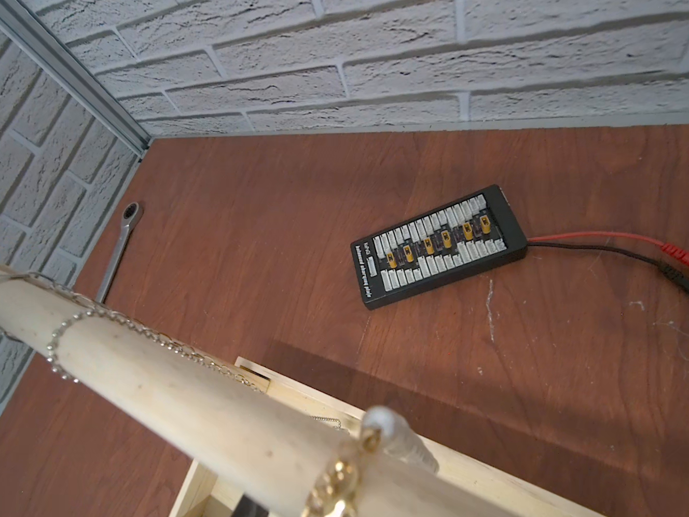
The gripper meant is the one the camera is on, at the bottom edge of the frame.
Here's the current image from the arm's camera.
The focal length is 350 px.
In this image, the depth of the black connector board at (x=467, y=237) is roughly 30.9 centimetres.
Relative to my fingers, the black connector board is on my right.
